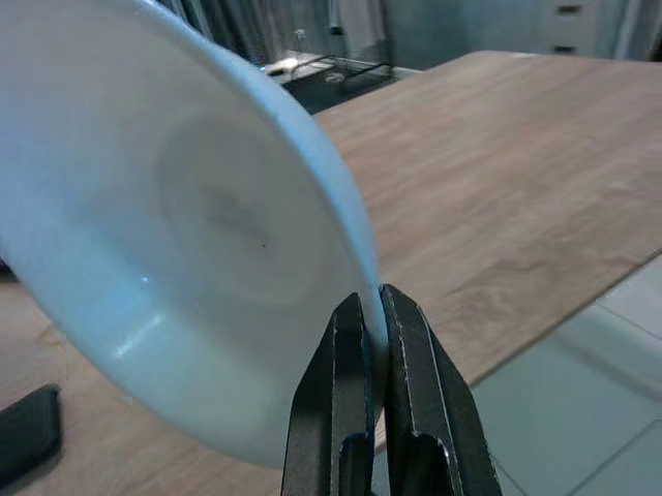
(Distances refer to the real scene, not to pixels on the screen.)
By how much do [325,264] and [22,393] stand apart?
1.242 feet

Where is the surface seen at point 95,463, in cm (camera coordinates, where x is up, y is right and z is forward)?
(-15.0, -16.6, 29.1)

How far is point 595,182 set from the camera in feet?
1.406

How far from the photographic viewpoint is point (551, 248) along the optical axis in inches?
14.27

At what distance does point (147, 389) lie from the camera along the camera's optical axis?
168 mm

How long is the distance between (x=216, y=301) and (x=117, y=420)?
21.7cm

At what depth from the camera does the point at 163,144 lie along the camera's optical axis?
136 millimetres

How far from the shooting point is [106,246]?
17.2cm

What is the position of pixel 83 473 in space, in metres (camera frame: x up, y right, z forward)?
(-0.154, -0.171, 0.286)

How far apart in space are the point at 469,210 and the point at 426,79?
531mm

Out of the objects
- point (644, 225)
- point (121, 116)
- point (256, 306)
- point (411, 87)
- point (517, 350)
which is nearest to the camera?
point (121, 116)

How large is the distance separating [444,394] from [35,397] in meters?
0.382

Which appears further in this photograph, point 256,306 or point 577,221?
point 577,221

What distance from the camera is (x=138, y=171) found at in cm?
15.0

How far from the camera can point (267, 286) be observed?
0.500 feet

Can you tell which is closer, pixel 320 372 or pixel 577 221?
pixel 320 372

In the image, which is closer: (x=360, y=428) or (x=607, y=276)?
(x=360, y=428)

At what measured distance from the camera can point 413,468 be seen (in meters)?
0.067

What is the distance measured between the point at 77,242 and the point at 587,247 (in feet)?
1.195

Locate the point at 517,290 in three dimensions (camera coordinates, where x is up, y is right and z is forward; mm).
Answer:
(-35, 143, 332)

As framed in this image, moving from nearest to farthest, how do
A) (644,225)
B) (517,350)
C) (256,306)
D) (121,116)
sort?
1. (121,116)
2. (256,306)
3. (517,350)
4. (644,225)

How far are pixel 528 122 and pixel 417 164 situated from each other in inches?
6.85

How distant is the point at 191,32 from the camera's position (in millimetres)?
66
